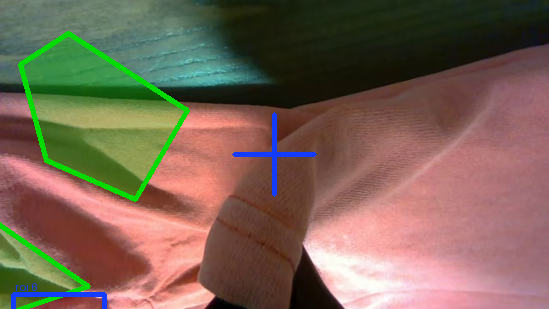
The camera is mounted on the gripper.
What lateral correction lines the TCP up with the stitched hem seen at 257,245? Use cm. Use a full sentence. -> In the left-right direction, the stitched hem seen at 257,245 is displaced from the claw by 0.4 centimeters to the left.
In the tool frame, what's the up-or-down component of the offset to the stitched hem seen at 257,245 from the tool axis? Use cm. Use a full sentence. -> Looking through the wrist camera, the vertical separation between the gripper's forward line and the stitched hem seen at 257,245 is 1.7 centimeters up.
